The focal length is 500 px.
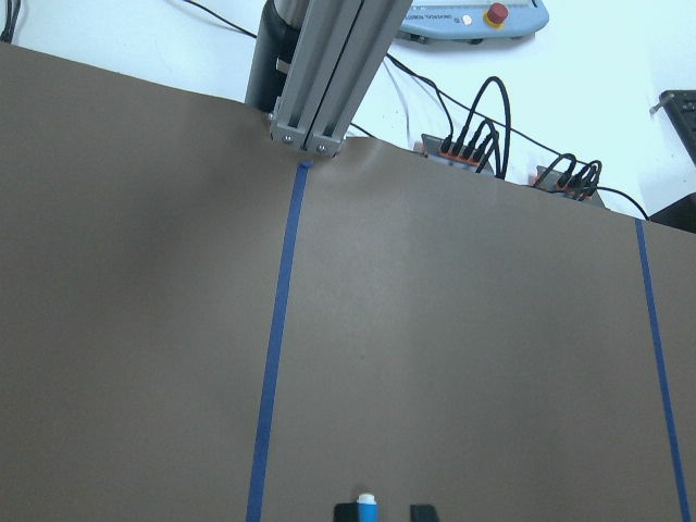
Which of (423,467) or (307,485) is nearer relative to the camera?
(307,485)

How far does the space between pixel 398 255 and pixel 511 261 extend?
0.408ft

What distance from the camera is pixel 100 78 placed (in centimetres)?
44.1

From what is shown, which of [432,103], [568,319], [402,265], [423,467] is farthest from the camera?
[432,103]

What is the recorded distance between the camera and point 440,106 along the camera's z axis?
0.71 m

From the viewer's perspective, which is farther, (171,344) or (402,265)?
(402,265)

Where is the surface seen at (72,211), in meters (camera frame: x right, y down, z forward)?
(-0.212, -0.040, 0.389)

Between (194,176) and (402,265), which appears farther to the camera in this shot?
(402,265)

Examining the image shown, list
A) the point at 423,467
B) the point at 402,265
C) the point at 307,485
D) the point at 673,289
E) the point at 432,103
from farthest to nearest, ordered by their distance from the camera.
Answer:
1. the point at 432,103
2. the point at 673,289
3. the point at 402,265
4. the point at 423,467
5. the point at 307,485

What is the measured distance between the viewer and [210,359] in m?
0.38

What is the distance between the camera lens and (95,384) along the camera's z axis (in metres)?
0.35

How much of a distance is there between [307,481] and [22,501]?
7.09 inches

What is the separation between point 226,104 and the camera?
18.52 inches

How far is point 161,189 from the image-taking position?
16.48 inches

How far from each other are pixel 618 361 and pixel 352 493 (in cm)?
30.2

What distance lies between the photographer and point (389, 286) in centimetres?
45.1

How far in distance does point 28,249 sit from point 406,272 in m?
0.30

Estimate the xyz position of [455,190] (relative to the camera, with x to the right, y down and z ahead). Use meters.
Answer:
(0.110, -0.074, 0.520)

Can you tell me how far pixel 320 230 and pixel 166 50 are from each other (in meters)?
0.34

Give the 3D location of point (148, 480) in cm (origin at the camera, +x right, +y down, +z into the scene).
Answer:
(-13.2, 14.4, 33.4)

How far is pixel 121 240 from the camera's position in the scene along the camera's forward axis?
0.39 meters

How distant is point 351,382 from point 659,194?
25.31 inches

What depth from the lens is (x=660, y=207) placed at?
0.77m
